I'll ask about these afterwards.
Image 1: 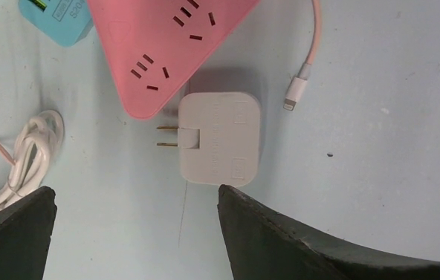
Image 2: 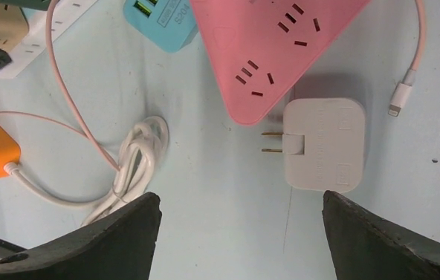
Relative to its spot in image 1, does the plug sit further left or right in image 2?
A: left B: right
B
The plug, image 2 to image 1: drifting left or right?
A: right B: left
B
